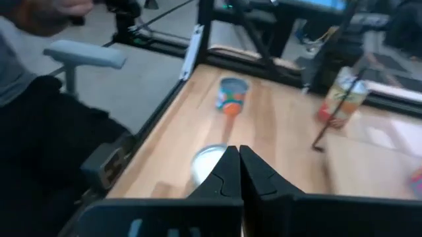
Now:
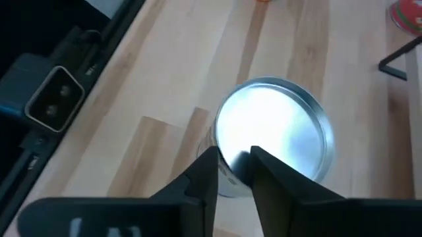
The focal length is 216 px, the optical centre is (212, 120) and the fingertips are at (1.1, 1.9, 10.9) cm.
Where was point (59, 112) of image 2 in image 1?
[111, 175]
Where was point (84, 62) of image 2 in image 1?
[124, 151]
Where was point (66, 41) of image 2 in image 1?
[121, 136]
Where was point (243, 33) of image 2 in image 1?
[220, 132]
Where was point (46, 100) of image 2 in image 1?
[109, 166]
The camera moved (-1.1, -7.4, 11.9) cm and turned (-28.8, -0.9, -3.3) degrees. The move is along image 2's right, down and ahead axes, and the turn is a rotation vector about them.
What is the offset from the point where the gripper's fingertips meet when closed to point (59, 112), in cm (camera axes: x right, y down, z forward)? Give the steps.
Match in image 1: (111, 175)
Lens distortion: small
Corrected for the turn = (111, 175) rotated by (28.8, 0.9, 3.3) degrees = (115, 58)
Shift in x = 115 − 59 = 56 px
Pixels from centre = 115 − 212 = -97 px
Depth = (focal length × move right − pixels from centre × move ahead) / shift = (216 × (-1.1) − (-97) × 11.9) / 56 = (-237.6 − (-1154.3)) / 56 = 916.7 / 56 = 16.4 cm
Right of the camera ≈ -11.8 cm
Down from the camera ≈ -0.6 cm
Offset = (right, down, depth) − fingertips = (-11.8, -0.6, 16.4) − (1.1, 1.9, 10.9) = (-12.9, -2.5, 5.5) cm
If I closed now, would that point be between the fingertips? no
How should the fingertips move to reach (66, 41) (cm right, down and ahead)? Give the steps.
Match in image 1: (121, 136)
Lens distortion: small
Corrected for the turn = (121, 136) rotated by (28.8, 0.9, 3.3) degrees = (118, 16)
Shift in x = 118 − 66 = 52 px
Pixels from centre = 118 − 212 = -94 px
Depth = (focal length × move right − pixels from centre × move ahead) / shift = (216 × (-1.1) − (-94) × 11.9) / 52 = (-237.6 − (-1118.6)) / 52 = 881 / 52 = 16.9 cm
Right of the camera ≈ -11.6 cm
Down from the camera ≈ -6.3 cm
Offset = (right, down, depth) − fingertips = (-11.6, -6.3, 16.9) − (1.1, 1.9, 10.9) = (-12.7, -8.2, 6.0) cm
If I closed now, would that point be between the fingertips? no
